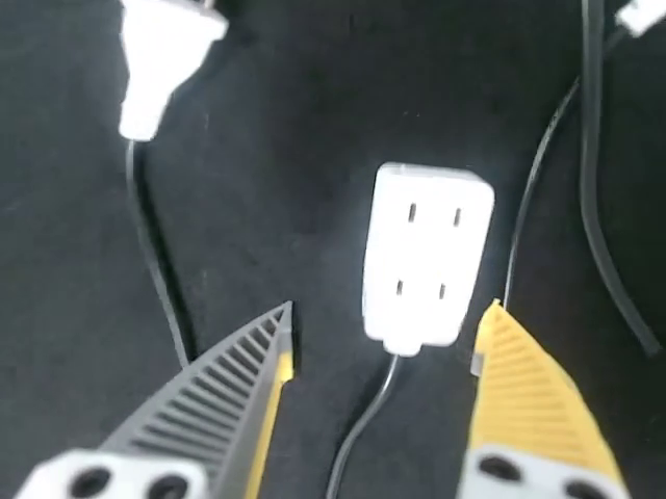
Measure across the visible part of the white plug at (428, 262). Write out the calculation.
True size ≈ 3.1 cm
Edges: (365, 253), (477, 269)
Size in the image = √((477 - 365)² + (269 - 253)²) = 113 px
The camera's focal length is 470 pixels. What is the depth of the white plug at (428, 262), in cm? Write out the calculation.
Distance = focal length × true size / size in the image = 470 × 3.1 / 113 = 12.9 cm
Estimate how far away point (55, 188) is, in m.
0.145
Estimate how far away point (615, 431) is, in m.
0.171
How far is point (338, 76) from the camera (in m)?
0.129
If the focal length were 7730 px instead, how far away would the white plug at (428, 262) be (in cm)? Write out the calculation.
Distance = focal length × true size / size in the image = 7730 × 3.1 / 113 = 212.1 cm
